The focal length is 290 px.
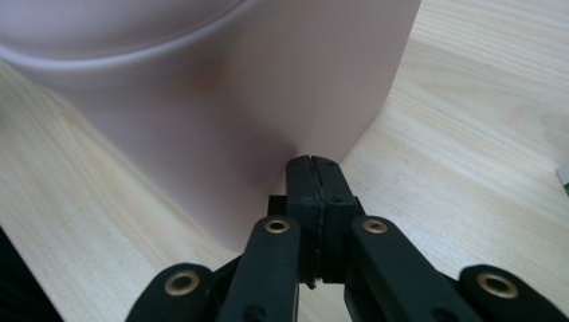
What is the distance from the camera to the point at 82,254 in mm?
158

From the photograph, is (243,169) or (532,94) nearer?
(243,169)

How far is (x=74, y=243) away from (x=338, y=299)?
146mm

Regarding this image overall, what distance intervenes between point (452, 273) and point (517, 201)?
5.8cm

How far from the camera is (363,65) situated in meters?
0.116

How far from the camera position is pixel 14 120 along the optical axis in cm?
21.3

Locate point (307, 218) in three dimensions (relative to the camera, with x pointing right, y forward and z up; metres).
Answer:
(0.007, 0.079, -0.015)

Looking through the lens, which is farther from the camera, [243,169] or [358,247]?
[243,169]

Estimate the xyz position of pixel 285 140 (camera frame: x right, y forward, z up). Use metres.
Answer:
(0.001, 0.092, 0.007)

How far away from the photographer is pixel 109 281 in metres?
0.150

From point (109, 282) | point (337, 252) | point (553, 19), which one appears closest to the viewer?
point (337, 252)

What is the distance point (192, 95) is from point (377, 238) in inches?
2.05

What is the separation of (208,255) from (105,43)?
4.86 inches

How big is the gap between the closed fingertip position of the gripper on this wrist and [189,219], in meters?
0.085

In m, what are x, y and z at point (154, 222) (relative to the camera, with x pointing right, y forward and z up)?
(-0.073, 0.166, -0.035)

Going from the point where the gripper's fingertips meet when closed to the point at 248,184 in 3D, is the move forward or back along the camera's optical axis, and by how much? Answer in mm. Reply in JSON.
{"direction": "back", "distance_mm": 19}

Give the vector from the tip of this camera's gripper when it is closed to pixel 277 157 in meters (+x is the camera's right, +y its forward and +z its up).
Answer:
(-0.011, -0.018, 0.010)

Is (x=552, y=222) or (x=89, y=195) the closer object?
(x=552, y=222)

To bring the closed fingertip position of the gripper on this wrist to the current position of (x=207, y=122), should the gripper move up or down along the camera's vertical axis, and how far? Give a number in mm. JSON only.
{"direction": "up", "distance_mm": 17}

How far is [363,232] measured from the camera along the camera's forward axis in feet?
0.228

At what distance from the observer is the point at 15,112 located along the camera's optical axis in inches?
8.56

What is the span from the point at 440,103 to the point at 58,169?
10.13 inches

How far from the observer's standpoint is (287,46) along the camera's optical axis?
70 mm

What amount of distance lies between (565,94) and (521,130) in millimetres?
48

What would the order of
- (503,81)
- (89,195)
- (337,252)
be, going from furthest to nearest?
(503,81) → (89,195) → (337,252)

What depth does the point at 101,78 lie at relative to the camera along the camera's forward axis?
5.5 centimetres

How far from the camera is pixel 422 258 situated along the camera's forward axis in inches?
2.37
